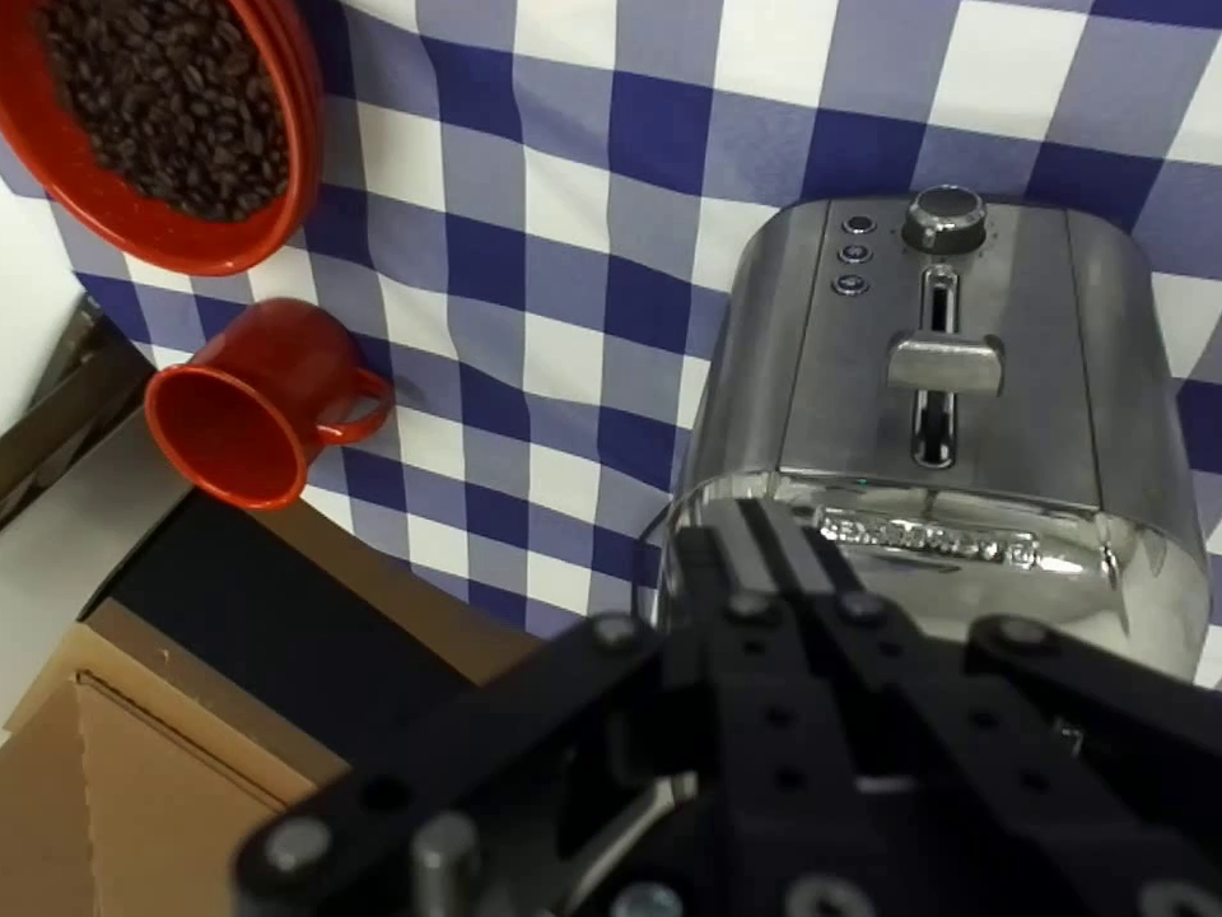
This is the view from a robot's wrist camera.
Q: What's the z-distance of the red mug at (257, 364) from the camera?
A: Its depth is about 45.9 cm.
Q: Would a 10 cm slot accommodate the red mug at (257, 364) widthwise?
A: yes
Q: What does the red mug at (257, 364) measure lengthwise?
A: 11.5 cm.
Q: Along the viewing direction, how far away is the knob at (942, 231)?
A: That's 32.0 cm.
